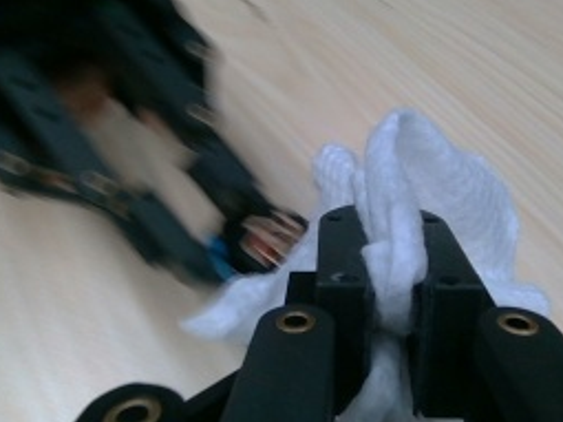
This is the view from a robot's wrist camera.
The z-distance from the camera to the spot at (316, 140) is 0.246m.
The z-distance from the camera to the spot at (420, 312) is 0.078m.
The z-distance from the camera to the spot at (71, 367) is 0.180m.
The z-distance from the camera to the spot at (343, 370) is 0.079m.
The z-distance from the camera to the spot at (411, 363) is 0.082m.
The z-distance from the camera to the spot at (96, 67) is 0.182m.
